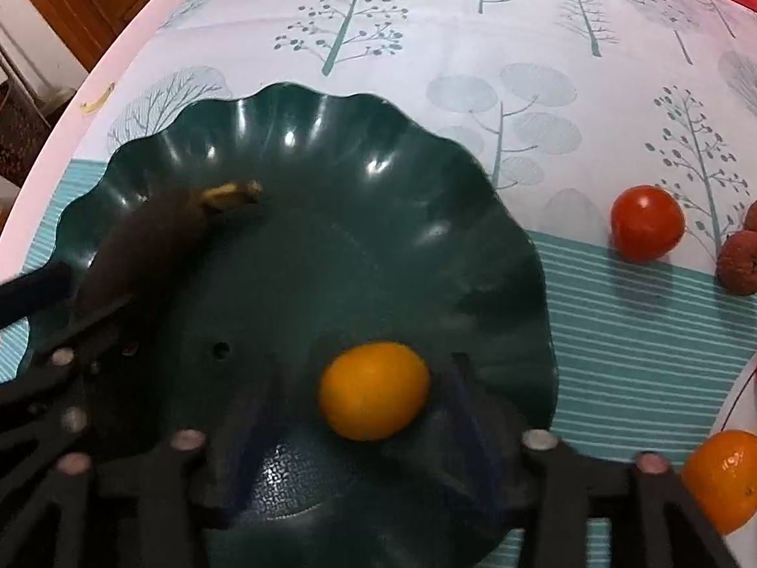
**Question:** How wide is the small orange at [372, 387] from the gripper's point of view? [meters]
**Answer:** 0.036 m

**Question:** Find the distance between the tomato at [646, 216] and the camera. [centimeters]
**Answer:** 12.9 cm

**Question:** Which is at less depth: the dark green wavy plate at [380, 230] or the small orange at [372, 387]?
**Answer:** The small orange

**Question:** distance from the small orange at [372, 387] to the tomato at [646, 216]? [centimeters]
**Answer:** 12.3 cm

